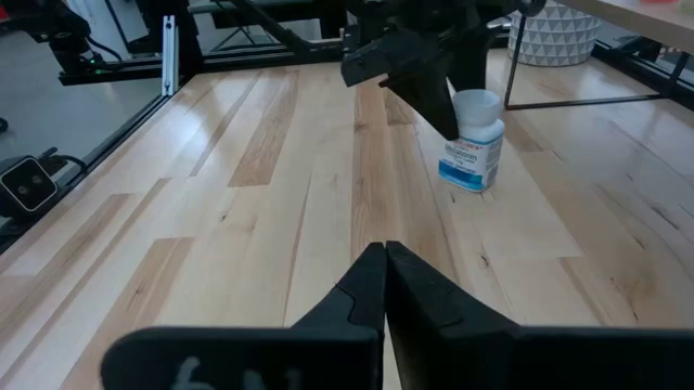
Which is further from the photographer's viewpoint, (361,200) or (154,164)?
(154,164)

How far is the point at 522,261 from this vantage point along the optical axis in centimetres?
26.3

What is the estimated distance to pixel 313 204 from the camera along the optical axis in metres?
0.336

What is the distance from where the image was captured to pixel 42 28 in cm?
66.2

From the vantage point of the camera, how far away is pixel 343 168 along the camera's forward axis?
38.0 cm

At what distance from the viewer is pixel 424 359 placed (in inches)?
2.58

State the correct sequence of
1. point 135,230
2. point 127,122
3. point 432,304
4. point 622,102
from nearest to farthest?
point 432,304 < point 135,230 < point 622,102 < point 127,122

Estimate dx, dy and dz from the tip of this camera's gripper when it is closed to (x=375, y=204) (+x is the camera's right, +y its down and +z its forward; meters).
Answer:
(0.008, -0.014, 0.220)

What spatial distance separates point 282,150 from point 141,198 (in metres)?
0.159

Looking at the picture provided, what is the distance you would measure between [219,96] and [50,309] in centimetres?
41.1

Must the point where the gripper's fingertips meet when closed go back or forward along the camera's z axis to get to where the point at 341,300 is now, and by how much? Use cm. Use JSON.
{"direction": "back", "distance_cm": 4.2}

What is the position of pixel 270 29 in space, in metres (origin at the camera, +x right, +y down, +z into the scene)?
(-0.159, -0.317, 0.654)

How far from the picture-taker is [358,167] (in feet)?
1.247

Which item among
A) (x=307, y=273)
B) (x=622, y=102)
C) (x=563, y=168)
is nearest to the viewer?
(x=307, y=273)

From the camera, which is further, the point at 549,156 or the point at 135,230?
the point at 549,156

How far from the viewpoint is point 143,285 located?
0.273 m

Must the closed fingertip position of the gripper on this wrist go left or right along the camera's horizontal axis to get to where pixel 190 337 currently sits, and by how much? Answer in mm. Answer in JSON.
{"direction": "left", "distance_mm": 27}

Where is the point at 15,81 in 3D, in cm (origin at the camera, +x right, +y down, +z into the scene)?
(-70.3, -24.4, 72.4)

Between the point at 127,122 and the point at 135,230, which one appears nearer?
the point at 135,230

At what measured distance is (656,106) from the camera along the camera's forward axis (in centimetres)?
43.7

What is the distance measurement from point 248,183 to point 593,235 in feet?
1.046

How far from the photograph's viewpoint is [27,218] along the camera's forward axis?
1.124 feet

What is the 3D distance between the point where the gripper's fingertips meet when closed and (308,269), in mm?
174

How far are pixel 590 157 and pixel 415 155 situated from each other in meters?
0.178

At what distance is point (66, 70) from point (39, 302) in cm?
66.8

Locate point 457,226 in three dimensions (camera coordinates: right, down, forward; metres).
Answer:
(0.085, 0.023, 0.297)

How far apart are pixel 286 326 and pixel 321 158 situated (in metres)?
0.211
